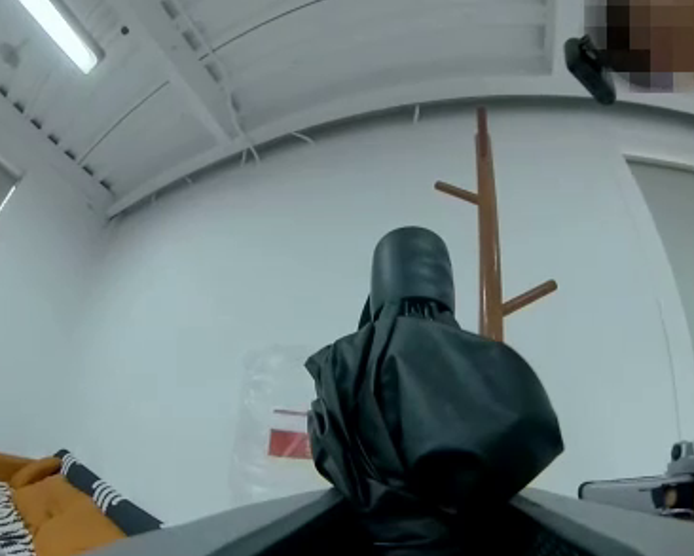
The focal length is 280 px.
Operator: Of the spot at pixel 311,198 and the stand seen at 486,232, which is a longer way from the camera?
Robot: The spot at pixel 311,198.
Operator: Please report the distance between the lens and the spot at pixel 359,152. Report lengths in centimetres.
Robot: About 154.8 cm.
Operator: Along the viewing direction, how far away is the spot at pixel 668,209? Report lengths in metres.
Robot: About 0.837 m.
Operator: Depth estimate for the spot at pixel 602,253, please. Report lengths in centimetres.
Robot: About 74.0 cm.
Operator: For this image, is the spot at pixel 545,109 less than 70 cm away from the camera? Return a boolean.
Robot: False
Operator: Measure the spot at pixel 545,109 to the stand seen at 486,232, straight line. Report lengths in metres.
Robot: About 1.466 m.
